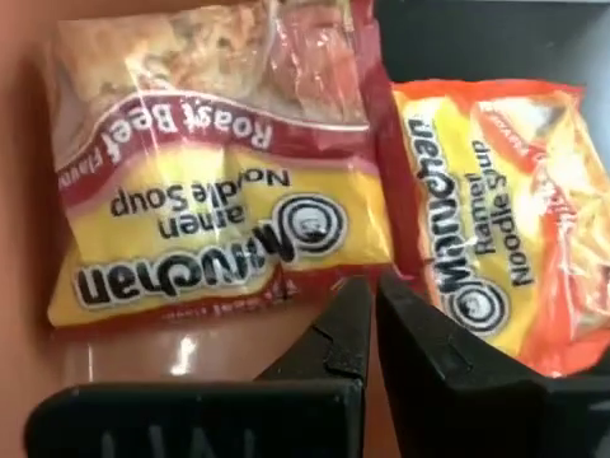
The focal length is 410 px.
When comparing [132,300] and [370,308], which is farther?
[132,300]

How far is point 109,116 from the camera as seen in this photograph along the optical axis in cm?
12.9

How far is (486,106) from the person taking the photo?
0.183m

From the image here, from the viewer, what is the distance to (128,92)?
130 millimetres

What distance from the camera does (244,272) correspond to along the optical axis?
129mm

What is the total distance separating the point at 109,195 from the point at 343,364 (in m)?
0.098

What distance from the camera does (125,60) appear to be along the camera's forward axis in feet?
0.433

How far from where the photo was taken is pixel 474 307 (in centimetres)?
14.9

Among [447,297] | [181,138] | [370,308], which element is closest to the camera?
[370,308]

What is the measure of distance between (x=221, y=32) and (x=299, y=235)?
0.229 ft

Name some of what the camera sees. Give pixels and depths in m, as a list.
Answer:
- orange packet (522, 242): 0.156 m
- red Maruchan packet (203, 218): 0.129 m

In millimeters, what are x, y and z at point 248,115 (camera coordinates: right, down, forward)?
(-17, -36, 132)

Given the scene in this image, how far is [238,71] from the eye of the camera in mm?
133

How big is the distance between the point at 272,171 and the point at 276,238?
21 mm

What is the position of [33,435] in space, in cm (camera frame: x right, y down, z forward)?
(-2.4, 1.8, 3.8)

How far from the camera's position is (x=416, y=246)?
0.447 feet

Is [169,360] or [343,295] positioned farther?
[169,360]

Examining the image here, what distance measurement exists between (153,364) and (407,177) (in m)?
0.115
